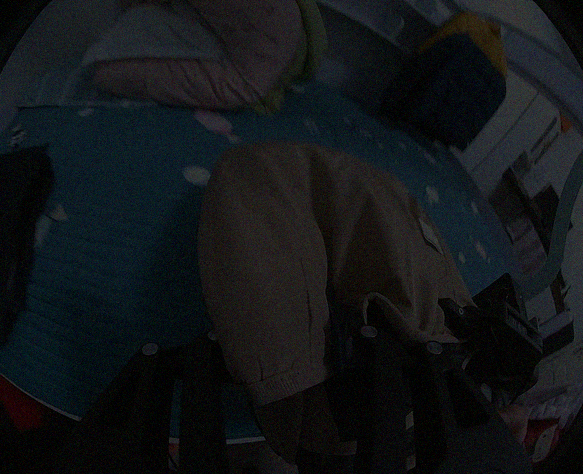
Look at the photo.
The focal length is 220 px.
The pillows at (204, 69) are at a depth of 0.35 m.
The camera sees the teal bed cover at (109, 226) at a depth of 0.21 m.
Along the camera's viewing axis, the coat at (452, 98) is 0.69 m out.
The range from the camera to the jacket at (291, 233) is 0.11 m.
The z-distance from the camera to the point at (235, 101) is 0.41 m.
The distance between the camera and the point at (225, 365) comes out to 0.07 m.
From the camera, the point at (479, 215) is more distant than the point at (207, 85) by 0.53 m.
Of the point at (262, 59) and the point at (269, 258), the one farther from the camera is the point at (262, 59).
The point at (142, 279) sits 0.20 m from the camera.
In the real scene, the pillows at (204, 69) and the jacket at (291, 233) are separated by 0.45 m, point to point.
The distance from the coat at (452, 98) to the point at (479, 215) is 0.62 m.
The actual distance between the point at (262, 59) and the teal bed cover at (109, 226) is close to 0.41 m.
